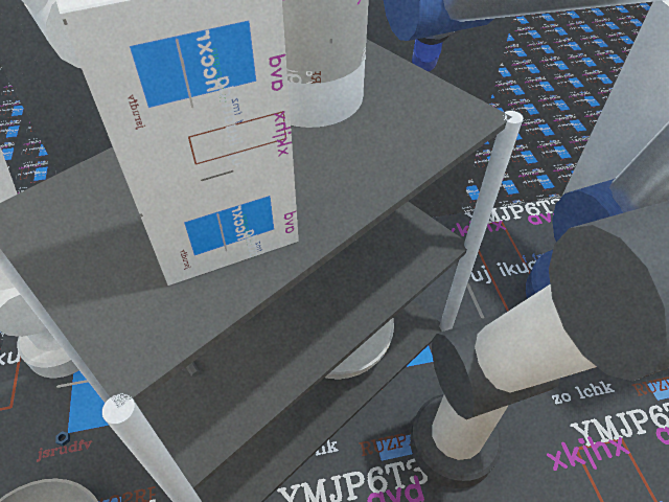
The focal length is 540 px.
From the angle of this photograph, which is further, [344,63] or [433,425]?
[433,425]

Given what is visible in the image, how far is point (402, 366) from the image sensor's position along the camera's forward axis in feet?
2.160

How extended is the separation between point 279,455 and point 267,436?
2.6 cm

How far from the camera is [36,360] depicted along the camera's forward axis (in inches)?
24.80

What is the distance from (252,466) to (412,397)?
19.9cm

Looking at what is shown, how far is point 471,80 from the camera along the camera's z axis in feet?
3.464

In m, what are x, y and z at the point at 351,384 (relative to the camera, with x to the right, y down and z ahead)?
(0.021, 0.159, 0.643)

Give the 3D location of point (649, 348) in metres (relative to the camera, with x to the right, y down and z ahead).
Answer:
(0.129, 0.040, 0.222)

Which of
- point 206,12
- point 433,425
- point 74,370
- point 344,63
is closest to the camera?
point 206,12

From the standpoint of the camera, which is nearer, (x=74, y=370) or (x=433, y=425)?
(x=433, y=425)

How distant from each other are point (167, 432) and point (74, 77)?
68.2cm

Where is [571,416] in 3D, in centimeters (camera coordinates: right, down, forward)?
(27.5, 19.2, 62.8)

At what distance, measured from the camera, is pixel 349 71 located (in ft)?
1.332

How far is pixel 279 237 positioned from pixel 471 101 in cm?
22.0

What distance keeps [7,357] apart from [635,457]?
74.9cm

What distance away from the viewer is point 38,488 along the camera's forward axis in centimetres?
54.6

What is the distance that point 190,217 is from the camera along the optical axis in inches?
11.74

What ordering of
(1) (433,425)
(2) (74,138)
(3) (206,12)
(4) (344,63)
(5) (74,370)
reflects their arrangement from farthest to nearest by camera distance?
(2) (74,138) → (5) (74,370) → (1) (433,425) → (4) (344,63) → (3) (206,12)

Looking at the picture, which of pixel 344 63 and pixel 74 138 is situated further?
pixel 74 138

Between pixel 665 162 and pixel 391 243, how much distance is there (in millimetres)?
263

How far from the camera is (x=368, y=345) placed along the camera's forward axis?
2.189 ft

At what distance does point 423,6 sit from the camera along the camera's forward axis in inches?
23.54

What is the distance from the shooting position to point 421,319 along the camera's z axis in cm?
70.1
